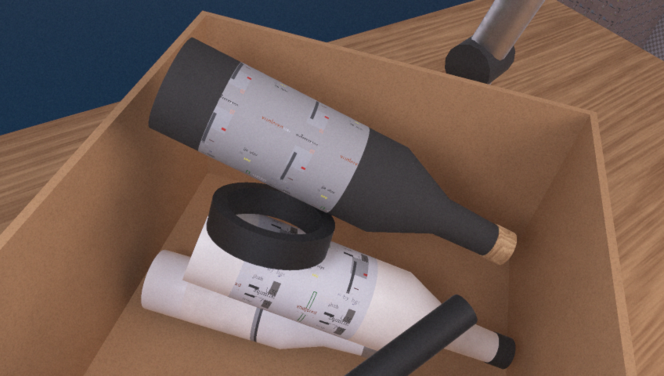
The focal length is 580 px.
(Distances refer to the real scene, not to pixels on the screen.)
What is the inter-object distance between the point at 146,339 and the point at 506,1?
1.688 ft

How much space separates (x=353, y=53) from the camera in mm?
572

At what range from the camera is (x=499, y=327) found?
0.63 metres

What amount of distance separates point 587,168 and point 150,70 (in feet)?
1.29

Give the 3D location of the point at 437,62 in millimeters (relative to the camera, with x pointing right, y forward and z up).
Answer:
(182, 1008, 217)

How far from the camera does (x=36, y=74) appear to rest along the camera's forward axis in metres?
2.30

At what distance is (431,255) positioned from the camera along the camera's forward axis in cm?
68.9

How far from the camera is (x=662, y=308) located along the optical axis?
68.6 centimetres

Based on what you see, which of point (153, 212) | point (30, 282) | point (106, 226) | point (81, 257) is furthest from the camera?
point (153, 212)

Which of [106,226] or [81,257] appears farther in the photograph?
[106,226]

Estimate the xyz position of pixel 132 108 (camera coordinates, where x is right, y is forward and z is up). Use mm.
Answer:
(-164, 479, 65)

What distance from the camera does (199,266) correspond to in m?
0.47

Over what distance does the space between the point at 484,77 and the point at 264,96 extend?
1.170 ft

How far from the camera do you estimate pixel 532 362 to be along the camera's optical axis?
525 mm

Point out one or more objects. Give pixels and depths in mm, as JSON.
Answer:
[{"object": "bottle", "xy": [311, 151], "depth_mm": 423}]

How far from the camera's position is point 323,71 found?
59.4 cm

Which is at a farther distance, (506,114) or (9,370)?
(506,114)

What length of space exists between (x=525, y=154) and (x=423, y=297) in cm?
20.1
